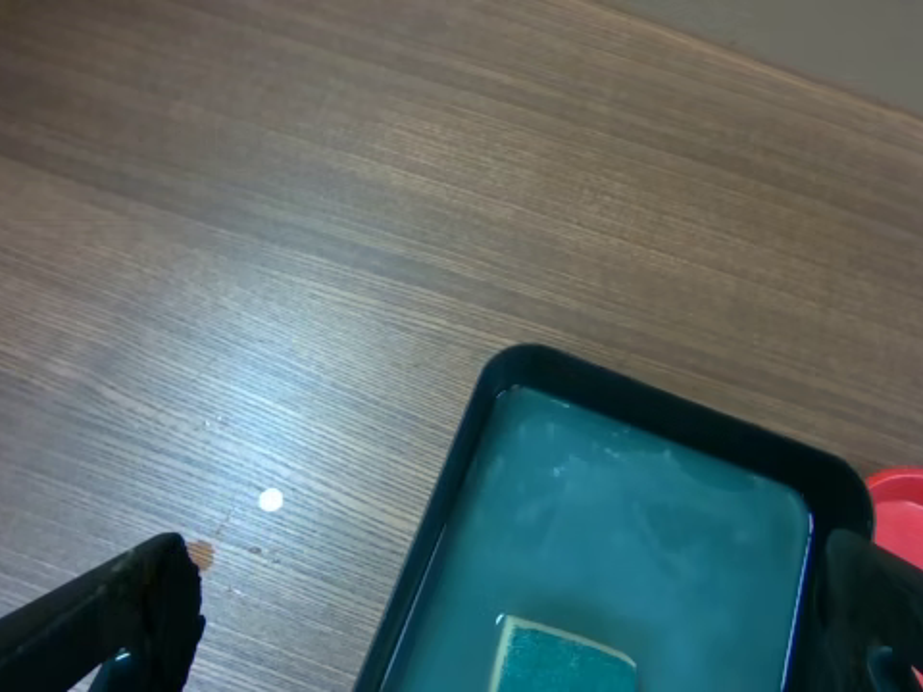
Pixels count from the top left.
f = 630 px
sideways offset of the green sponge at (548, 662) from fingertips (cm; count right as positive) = +1.7
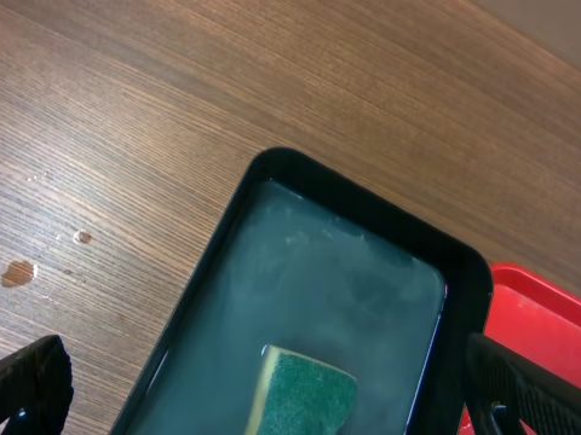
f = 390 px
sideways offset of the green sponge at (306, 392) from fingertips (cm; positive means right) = +2.5
